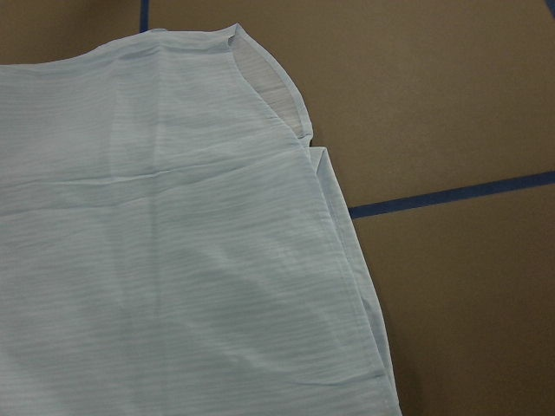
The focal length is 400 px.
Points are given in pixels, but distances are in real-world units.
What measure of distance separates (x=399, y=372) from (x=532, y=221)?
149 mm

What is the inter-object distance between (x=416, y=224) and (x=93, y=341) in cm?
27.1

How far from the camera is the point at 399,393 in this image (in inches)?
10.66

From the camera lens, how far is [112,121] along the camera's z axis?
0.406m

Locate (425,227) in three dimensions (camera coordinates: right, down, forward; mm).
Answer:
(113, 16, 310)

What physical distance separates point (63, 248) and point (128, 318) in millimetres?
95

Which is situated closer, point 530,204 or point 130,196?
point 530,204

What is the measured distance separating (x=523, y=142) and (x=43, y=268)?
0.418m

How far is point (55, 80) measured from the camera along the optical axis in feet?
1.449

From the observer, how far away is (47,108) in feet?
1.407

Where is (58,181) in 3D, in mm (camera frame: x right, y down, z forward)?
(-214, -24, 389)

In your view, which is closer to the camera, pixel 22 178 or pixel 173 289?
pixel 173 289

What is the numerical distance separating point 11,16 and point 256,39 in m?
0.330

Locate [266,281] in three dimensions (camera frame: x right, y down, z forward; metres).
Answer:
(-0.009, 0.058, 0.313)

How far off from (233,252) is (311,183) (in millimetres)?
87

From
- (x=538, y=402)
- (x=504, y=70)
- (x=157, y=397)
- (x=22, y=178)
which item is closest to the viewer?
(x=538, y=402)

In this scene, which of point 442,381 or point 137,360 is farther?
point 137,360

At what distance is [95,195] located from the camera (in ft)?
1.230

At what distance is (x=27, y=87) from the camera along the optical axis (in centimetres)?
44.5

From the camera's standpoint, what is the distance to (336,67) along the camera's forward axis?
0.382 meters

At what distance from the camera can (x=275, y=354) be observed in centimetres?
29.2

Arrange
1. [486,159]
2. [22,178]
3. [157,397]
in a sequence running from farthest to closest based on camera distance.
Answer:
[22,178] → [486,159] → [157,397]

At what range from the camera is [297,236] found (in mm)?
324
